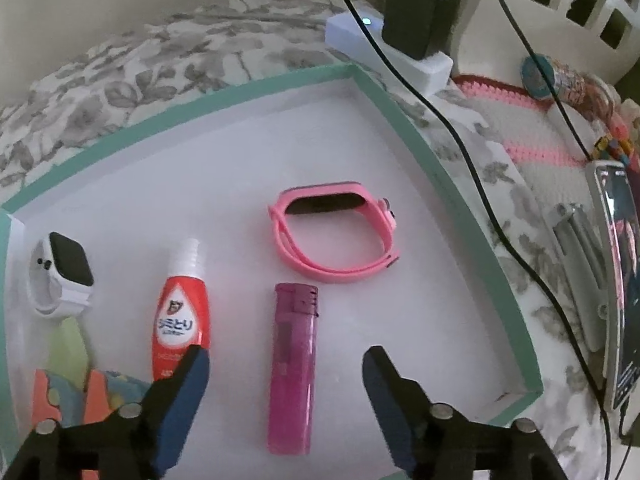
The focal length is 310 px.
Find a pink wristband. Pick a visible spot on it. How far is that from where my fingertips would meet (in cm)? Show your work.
Where the fingertips would meet: pixel (285, 354), depth: about 12.9 cm
Pink wristband: pixel (347, 195), depth: about 14.9 cm
Ahead = object depth - fingertip depth = 14.9 - 12.9 = 2.0 cm
Right of the fingertips: about 3.1 cm
Down from the fingertips: about -7.3 cm
Straight-line distance = sqrt(ahead^2 + right^2 + down^2) = sqrt(2.0^2 + 3.1^2 + (-7.3)^2) = 8.2 cm
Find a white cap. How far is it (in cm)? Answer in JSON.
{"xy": [186, 261], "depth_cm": 14.3}
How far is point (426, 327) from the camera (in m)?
0.141
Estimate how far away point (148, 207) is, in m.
0.177
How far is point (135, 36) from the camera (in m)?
0.280
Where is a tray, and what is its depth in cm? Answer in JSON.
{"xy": [200, 170], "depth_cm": 18.3}
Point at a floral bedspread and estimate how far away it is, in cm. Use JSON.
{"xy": [125, 80], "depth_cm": 22.2}
